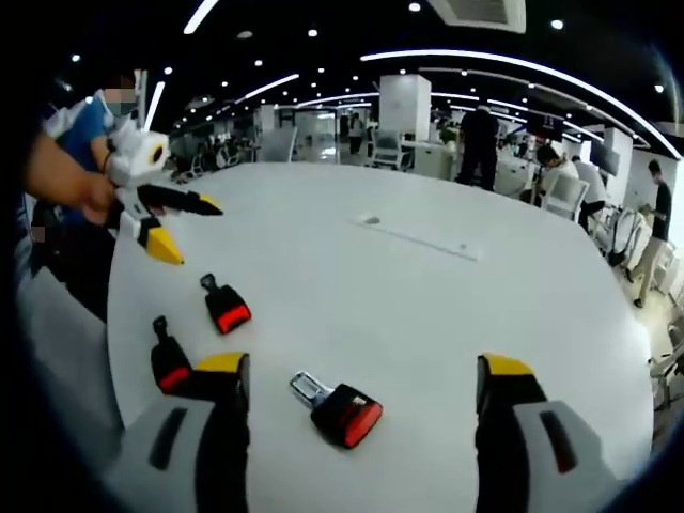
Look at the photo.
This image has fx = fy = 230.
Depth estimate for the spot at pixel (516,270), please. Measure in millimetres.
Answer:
About 362 mm.
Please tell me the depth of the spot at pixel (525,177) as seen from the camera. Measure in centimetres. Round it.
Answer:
199 cm or so.
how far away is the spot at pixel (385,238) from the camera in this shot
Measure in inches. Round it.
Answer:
It's about 18 in away.
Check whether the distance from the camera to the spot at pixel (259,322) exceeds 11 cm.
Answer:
yes
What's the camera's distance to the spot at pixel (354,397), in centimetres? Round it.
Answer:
Approximately 17 cm.
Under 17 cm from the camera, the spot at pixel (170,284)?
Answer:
no
